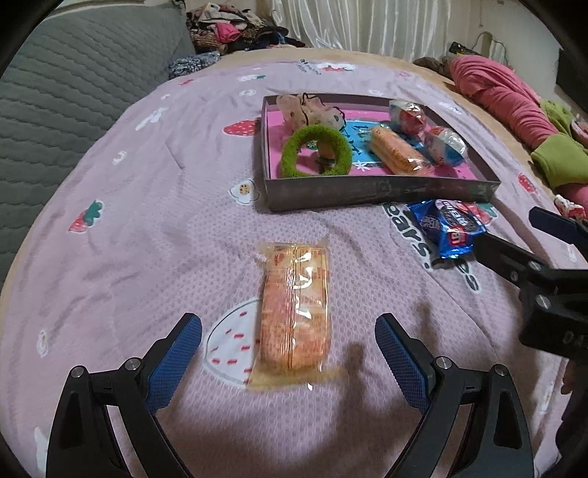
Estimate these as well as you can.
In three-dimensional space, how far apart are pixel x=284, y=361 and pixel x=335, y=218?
Roughly 0.133 m.
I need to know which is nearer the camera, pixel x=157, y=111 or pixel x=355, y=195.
Pixel x=355, y=195.
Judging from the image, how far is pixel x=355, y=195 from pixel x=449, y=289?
Roughly 0.119 m.
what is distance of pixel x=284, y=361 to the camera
Roughly 0.109 m.
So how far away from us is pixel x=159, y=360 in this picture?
Roughly 0.069 m.
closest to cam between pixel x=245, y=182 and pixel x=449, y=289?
Pixel x=449, y=289.
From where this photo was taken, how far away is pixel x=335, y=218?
Roughly 0.199 m.
